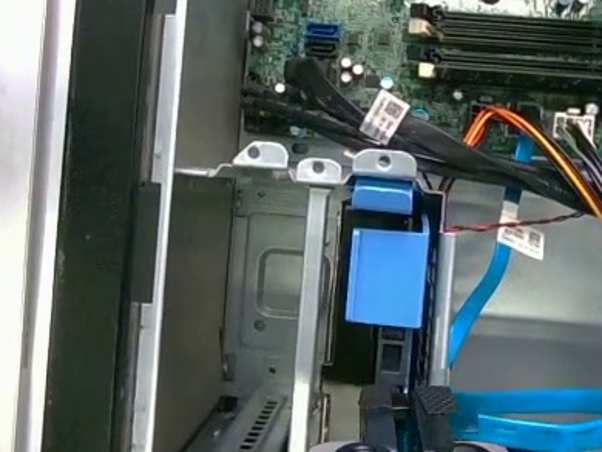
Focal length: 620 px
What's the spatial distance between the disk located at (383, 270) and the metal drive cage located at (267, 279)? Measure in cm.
Just about 17.1 cm.
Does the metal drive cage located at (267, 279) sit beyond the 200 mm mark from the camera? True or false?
true
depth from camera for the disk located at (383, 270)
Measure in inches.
That's 6.6 in.
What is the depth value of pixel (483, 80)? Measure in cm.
I'd say 28.1 cm.
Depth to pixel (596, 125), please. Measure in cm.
Estimated at 28.4 cm.
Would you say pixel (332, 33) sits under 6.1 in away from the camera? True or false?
false
